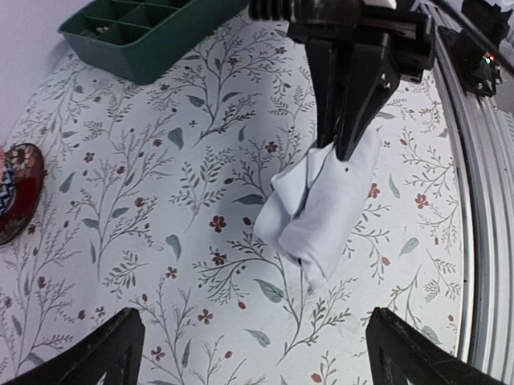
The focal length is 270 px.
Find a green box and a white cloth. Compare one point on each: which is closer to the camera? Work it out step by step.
Green box: pixel (148, 43), depth ≈ 30.1 cm
White cloth: pixel (306, 220), depth ≈ 16.6 cm
Compare the depths: 16.6 < 30.1
Answer: white cloth
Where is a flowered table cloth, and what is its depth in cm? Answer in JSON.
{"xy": [161, 168], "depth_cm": 30.0}
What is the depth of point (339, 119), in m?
0.184
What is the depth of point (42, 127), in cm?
34.2
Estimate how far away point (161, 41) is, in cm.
31.8
